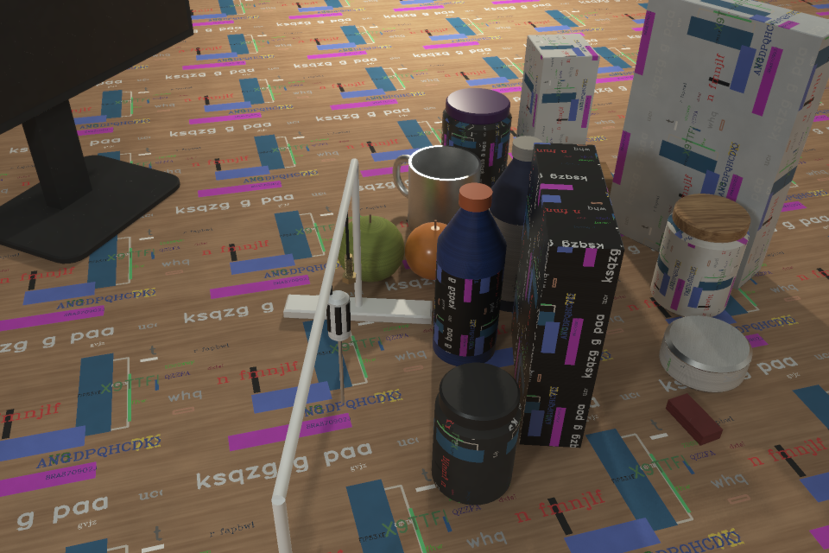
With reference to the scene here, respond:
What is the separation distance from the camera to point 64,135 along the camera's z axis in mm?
963

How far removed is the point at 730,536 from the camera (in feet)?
2.086

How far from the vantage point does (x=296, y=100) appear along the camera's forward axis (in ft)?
4.243

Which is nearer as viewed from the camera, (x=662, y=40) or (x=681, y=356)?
(x=681, y=356)

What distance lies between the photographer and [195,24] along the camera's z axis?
157.5 cm

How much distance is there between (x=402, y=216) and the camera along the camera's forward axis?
39.92 inches

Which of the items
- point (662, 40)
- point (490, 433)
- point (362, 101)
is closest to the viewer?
point (490, 433)

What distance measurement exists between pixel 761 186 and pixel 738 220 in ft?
0.184

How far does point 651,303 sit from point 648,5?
12.78 inches

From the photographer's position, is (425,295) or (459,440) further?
(425,295)

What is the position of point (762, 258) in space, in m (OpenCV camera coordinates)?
(0.412, -0.021, 0.919)

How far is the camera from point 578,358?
25.25 inches

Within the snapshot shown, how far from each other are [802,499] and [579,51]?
21.03 inches

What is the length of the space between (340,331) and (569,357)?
0.189m

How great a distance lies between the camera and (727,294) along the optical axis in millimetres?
844

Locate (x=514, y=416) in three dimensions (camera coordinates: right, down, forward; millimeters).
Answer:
(78, 110, 609)

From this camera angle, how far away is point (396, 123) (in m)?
1.231
